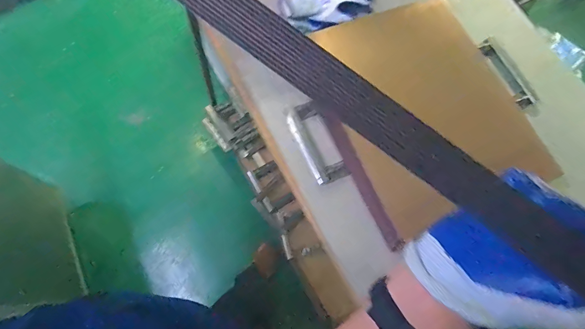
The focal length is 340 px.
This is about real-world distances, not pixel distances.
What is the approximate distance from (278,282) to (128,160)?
0.912m

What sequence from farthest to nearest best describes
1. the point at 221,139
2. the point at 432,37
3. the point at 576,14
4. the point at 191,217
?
the point at 576,14 → the point at 191,217 → the point at 221,139 → the point at 432,37

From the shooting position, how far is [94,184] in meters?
1.499

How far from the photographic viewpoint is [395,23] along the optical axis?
0.685 m

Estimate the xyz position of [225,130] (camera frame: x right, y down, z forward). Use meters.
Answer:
(-0.268, -0.133, 1.322)

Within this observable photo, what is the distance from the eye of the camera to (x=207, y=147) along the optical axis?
1.537 m

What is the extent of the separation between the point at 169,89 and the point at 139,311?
1.292 m

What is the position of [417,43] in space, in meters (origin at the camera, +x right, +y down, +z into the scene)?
(0.238, -0.236, 0.690)

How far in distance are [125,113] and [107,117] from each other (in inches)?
3.19

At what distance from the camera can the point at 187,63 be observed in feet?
4.991

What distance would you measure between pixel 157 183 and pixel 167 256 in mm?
350

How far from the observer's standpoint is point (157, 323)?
0.460m

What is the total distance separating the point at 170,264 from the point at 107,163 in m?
0.592

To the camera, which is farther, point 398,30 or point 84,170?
point 84,170

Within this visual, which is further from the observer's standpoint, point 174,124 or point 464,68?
point 174,124

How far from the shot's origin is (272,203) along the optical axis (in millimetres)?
1331

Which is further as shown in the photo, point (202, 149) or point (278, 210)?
point (202, 149)

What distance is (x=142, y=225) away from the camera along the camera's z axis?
4.766ft

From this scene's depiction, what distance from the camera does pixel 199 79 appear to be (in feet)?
5.075

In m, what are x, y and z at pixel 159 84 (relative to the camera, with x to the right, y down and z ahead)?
(-0.629, -0.374, 1.546)

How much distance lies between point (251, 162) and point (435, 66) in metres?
0.826

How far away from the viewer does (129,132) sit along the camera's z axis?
1.568 meters

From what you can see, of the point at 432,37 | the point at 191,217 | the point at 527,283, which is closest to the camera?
the point at 527,283
